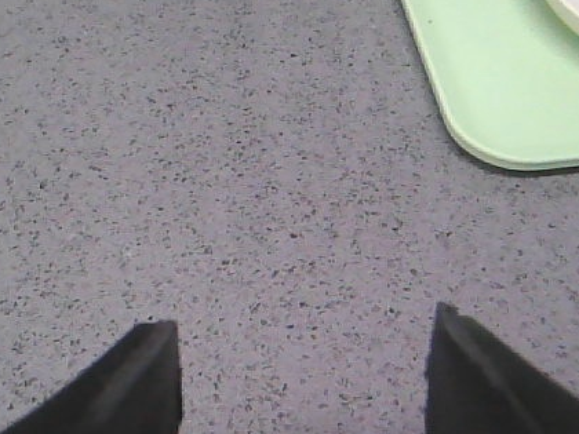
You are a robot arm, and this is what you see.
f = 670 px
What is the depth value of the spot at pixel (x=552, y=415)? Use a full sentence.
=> In camera coordinates, the spot at pixel (x=552, y=415) has a depth of 8.3 cm.
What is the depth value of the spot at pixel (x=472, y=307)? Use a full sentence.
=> In camera coordinates, the spot at pixel (x=472, y=307) has a depth of 27.1 cm.
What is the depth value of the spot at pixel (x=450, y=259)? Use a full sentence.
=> In camera coordinates, the spot at pixel (x=450, y=259) has a depth of 28.5 cm.
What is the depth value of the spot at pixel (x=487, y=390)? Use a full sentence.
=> In camera coordinates, the spot at pixel (x=487, y=390) has a depth of 9.3 cm.
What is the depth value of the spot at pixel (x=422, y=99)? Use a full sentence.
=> In camera coordinates, the spot at pixel (x=422, y=99) has a depth of 34.3 cm.
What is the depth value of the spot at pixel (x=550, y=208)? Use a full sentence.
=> In camera coordinates, the spot at pixel (x=550, y=208) has a depth of 30.1 cm.
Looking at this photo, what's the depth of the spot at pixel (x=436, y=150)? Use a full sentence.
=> The z-distance from the camera to the spot at pixel (x=436, y=150) is 32.2 cm.
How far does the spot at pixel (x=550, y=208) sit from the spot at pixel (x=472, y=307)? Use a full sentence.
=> The distance of the spot at pixel (x=472, y=307) from the spot at pixel (x=550, y=208) is about 6.6 cm.
